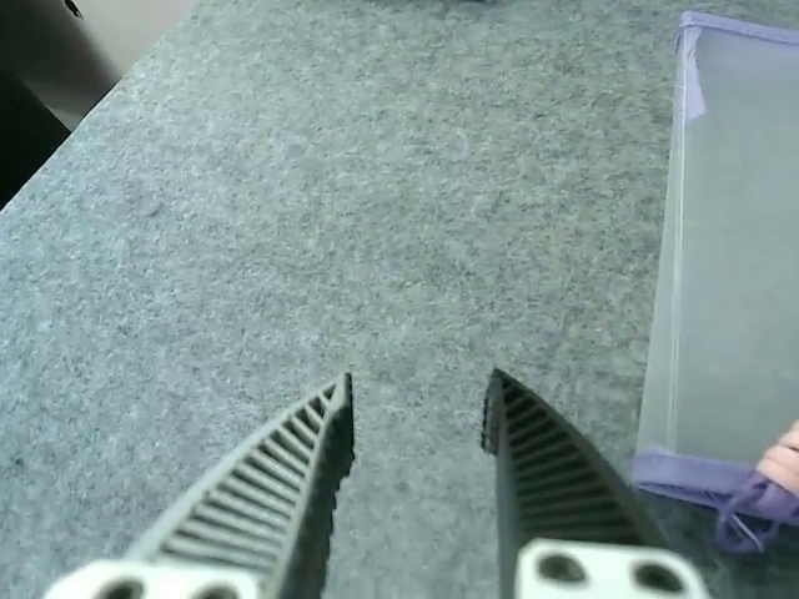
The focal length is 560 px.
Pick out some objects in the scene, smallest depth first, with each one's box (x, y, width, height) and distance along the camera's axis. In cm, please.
- pink cord: [757, 421, 42, 73]; 16.8 cm
- purple mesh pouch: [632, 12, 167, 540]; 21.7 cm

